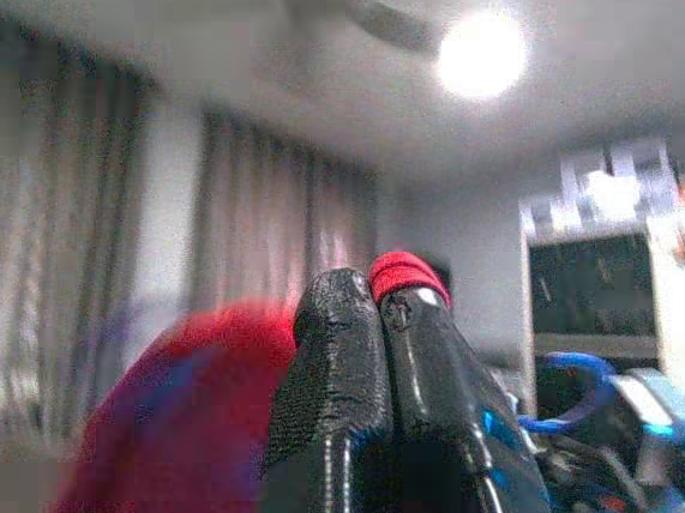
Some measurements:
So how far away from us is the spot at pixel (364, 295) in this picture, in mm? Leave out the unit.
83
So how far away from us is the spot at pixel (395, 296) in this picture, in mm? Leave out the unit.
83
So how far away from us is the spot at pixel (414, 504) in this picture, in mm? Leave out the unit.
60
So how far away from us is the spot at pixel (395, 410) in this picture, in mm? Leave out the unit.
63
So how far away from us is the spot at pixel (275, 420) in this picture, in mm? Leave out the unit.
64
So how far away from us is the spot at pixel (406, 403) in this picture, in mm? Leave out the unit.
63
